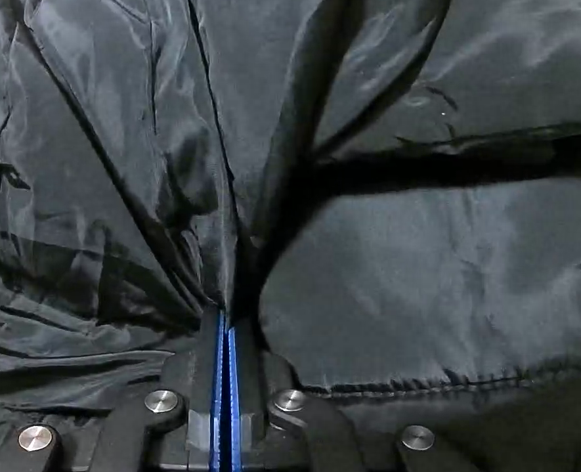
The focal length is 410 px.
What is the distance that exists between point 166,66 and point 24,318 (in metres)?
0.103

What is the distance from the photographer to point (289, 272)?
0.121 meters

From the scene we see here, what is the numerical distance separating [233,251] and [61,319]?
6.8cm

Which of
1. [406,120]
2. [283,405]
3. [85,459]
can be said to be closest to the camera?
[85,459]

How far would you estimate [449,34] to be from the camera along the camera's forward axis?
99mm

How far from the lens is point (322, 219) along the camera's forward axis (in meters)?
0.124

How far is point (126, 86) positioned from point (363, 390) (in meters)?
0.118

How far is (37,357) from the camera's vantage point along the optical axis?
116 millimetres

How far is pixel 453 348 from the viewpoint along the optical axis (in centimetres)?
10.2

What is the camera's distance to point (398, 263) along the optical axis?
0.114 m

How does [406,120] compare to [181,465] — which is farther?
[406,120]

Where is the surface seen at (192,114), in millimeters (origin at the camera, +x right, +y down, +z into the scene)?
(-28, -36, 113)

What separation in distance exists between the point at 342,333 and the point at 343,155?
0.162 feet

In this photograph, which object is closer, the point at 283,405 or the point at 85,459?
the point at 85,459

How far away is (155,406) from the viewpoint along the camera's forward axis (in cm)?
7.7

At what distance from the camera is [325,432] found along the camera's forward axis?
74 millimetres

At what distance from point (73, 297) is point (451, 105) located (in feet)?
0.428

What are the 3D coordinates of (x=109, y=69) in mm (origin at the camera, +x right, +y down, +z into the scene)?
(-60, -57, 119)

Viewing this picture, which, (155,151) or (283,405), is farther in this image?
(155,151)

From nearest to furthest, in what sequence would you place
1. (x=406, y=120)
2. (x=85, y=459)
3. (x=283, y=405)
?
(x=85, y=459) → (x=283, y=405) → (x=406, y=120)

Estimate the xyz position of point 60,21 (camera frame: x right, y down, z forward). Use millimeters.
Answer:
(-88, -86, 124)

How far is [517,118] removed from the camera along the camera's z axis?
0.093m

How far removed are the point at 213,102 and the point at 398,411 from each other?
0.100m
